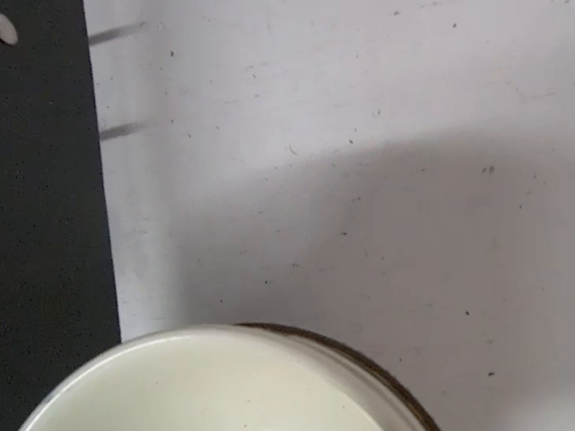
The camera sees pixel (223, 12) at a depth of 22 cm.
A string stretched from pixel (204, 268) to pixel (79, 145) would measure 5 cm.
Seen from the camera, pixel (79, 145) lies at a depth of 20 cm.
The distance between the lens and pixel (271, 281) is 20 cm.
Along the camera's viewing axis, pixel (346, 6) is 20 cm out.
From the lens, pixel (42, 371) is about 16 cm away.
